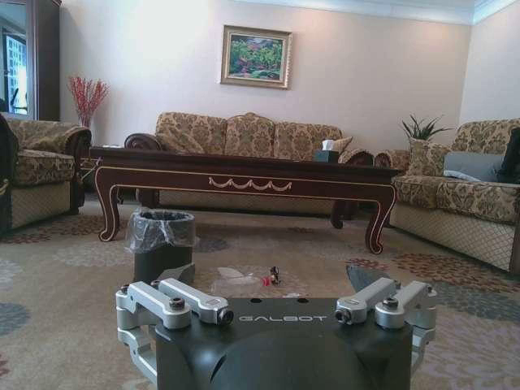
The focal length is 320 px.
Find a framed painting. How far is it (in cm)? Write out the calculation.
Location: (255, 53)
Edges: (223, 54), (289, 59)
Apparent span = sqrt((289 - 223)^2 + (59 - 54)^2) = 66 px
Physical span: about 76.7 cm
Distance = focal length * physical span / apparent span = 320 * 76.7 / 66 = 371.9 cm
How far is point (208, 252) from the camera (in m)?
1.667
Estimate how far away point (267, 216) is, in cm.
286.6
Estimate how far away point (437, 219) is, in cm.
204.4
